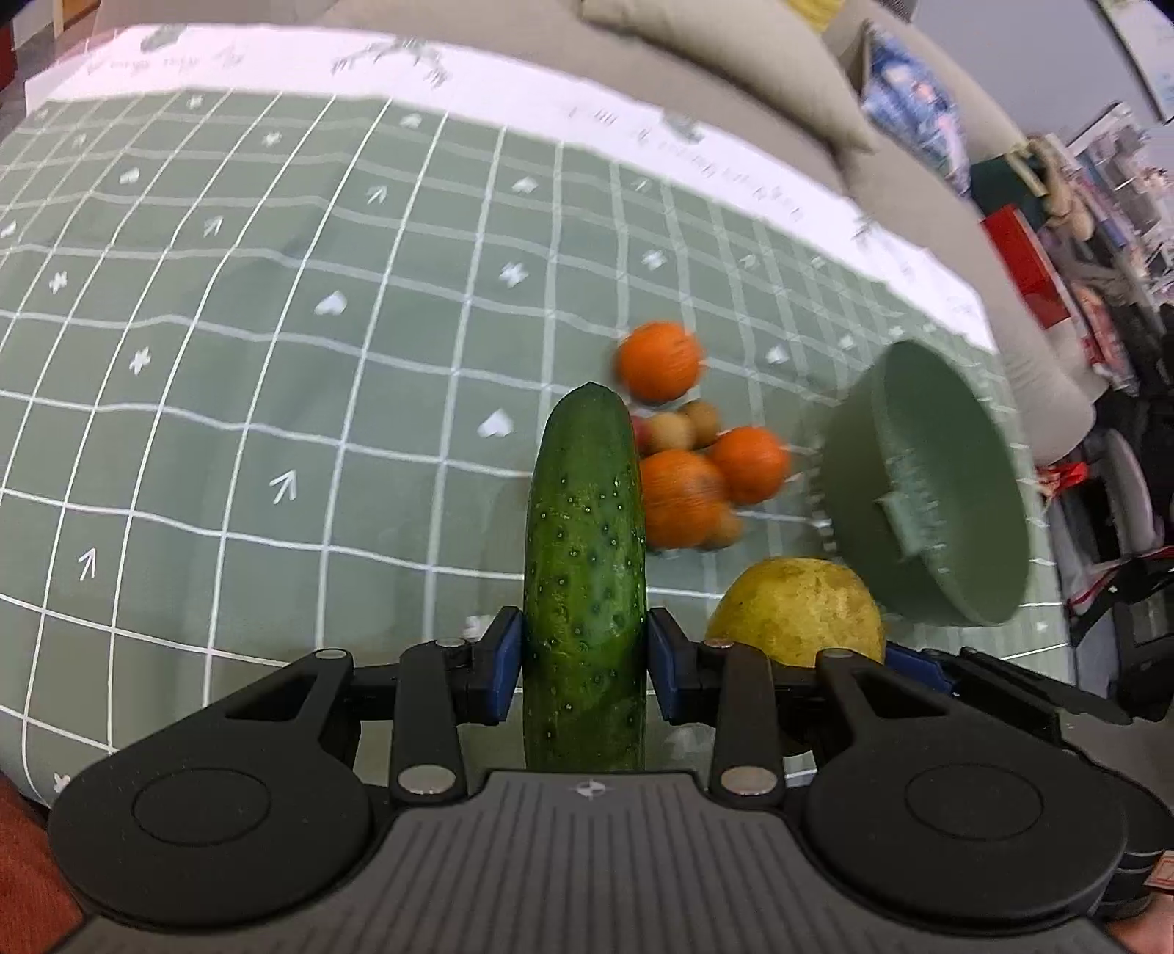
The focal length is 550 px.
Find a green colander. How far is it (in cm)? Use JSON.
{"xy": [923, 501], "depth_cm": 38.3}
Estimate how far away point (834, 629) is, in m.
0.150
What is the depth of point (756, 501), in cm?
28.8
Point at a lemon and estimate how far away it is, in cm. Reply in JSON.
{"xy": [784, 607], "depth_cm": 15.7}
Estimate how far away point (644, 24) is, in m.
0.489
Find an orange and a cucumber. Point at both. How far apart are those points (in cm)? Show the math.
Orange: pixel (658, 359), depth ~ 28.0 cm
Cucumber: pixel (585, 594), depth ~ 13.8 cm
Gap across the image ~ 10.2 cm
Depth gap = 28.0 - 13.8 = 14.2 cm
Straight-line distance = sqrt(gap across the image**2 + depth gap**2) = sqrt(10.2**2 + 14.2**2) = 17.5 cm
